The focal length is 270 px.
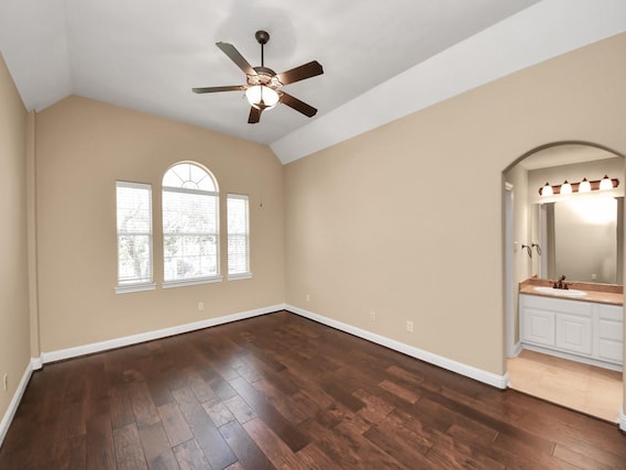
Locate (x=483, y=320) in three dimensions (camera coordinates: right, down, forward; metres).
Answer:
(1.72, 0.87, 2.76)

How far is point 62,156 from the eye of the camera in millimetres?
3286

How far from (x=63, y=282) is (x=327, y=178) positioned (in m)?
3.86

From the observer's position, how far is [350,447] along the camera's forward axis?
1.91 meters

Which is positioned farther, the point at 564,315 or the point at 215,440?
the point at 564,315

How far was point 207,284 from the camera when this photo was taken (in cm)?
447

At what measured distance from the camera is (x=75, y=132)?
3.36 meters

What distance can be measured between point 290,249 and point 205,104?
287cm

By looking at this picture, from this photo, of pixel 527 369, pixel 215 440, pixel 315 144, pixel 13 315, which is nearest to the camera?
pixel 215 440

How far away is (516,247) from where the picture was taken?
3.56 meters

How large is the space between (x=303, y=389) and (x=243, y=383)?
0.62 meters

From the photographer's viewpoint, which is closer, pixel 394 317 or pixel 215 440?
pixel 215 440

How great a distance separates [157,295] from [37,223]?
5.33 ft

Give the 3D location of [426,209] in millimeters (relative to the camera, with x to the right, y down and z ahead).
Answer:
(1332, -300, 3209)

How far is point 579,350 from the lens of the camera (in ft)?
10.4

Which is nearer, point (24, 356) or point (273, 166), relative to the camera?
point (24, 356)

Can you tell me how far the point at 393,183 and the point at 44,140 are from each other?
4.31 meters

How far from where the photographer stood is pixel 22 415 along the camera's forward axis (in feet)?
7.35

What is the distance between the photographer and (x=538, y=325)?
11.5ft

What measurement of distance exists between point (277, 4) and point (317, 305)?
4047mm

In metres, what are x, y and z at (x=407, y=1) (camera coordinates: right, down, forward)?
(0.73, -1.81, 2.11)

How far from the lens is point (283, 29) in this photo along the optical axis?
7.71ft

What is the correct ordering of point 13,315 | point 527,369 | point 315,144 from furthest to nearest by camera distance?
1. point 315,144
2. point 527,369
3. point 13,315
